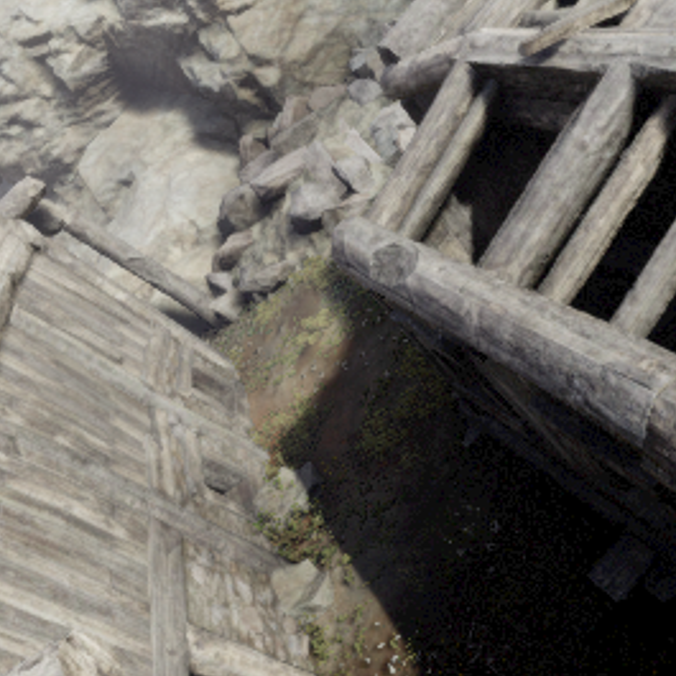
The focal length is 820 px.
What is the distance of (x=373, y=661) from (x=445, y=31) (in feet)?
24.1

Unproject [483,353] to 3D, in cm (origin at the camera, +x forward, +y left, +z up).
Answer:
(564, -102, -12)

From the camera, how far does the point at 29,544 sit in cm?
775

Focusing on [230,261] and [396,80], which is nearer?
[396,80]

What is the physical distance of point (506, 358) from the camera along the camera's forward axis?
529 centimetres

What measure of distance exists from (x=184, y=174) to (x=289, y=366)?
7170 mm

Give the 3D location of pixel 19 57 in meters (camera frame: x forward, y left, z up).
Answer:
(20.18, 7.58, 6.64)

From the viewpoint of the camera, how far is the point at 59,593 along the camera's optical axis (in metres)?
7.55

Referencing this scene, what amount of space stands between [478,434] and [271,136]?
32.0ft

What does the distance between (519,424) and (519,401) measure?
2.41 feet

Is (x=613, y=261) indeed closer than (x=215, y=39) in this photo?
Yes

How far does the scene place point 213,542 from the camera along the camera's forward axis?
9.82m

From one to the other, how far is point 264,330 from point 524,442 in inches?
284

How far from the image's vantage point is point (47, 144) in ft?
68.8

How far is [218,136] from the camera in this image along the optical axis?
1932 cm

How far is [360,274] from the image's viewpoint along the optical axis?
7.33 metres

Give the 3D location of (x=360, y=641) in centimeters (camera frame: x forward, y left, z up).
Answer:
(916, -27, -349)

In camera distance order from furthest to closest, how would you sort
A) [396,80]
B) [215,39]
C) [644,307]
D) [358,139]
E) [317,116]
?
[215,39], [317,116], [358,139], [396,80], [644,307]

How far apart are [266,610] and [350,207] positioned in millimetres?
7202

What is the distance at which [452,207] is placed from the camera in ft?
27.0

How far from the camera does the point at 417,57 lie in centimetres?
922

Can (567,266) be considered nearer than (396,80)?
Yes

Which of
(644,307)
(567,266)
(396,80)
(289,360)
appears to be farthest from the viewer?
(289,360)
